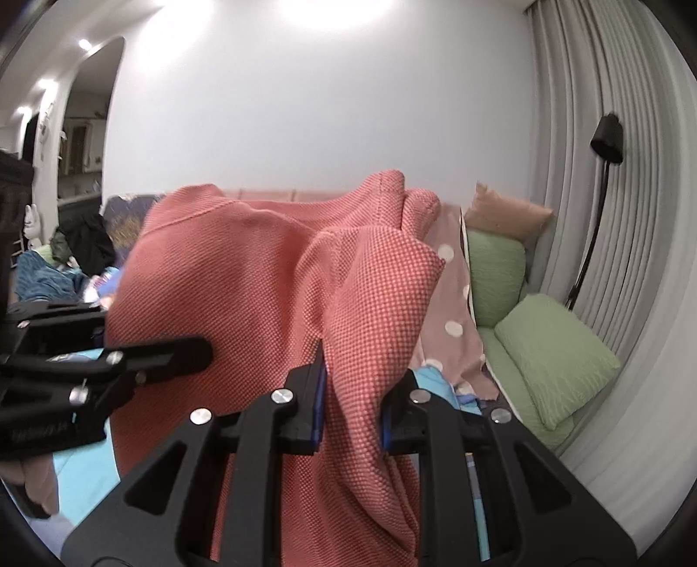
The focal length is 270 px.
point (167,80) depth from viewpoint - 98 cm
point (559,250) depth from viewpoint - 89 cm
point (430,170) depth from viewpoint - 110 cm
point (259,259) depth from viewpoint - 16 cm
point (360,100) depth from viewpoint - 103 cm
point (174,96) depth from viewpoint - 102 cm
